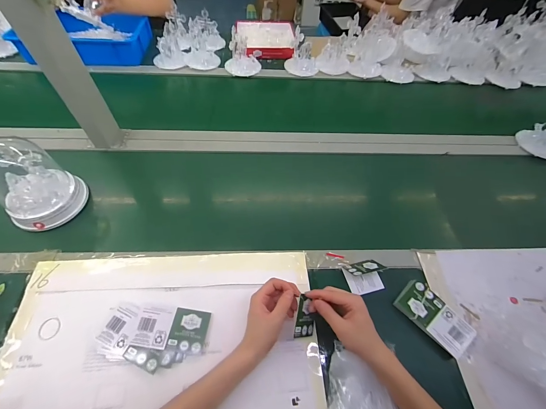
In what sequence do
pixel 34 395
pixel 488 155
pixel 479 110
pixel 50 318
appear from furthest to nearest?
pixel 479 110 → pixel 488 155 → pixel 50 318 → pixel 34 395

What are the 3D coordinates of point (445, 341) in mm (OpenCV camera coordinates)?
(309, 245, 462)

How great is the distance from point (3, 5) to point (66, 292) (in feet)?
1.68

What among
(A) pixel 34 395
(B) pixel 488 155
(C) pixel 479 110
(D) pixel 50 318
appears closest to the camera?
(A) pixel 34 395

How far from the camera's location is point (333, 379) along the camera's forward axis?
423 mm

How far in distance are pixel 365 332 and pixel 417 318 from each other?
14.7 cm

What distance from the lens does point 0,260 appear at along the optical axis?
52.3cm

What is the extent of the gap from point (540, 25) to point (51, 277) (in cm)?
172.7

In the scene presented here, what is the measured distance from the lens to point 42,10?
48.6 cm

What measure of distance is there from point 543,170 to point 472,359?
70.1cm

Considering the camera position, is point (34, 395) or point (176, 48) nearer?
point (34, 395)

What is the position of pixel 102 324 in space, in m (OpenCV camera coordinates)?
(-0.299, 0.211, 0.455)

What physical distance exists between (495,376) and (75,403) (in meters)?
0.70

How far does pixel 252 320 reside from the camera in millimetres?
432

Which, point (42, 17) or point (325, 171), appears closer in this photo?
point (42, 17)

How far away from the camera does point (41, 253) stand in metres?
0.54

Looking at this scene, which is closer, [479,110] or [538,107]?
[538,107]

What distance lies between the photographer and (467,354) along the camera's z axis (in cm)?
46.4

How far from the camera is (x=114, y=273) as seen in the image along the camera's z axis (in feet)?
1.69

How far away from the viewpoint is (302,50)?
3.152 feet

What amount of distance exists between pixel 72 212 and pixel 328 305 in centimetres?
59.9

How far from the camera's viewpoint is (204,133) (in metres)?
0.80

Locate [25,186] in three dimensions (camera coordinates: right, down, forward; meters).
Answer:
(-0.545, -0.041, 0.571)
